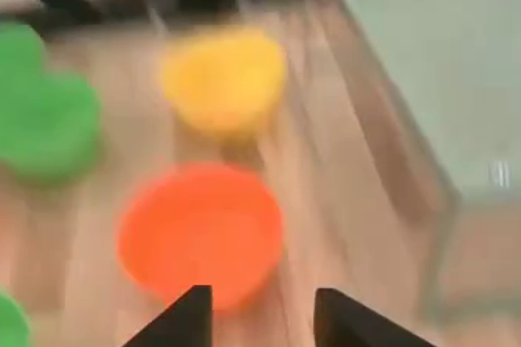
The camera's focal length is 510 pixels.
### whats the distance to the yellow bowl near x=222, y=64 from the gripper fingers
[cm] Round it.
The separation between the fingertips and the yellow bowl near x=222, y=64 measures 45 cm.

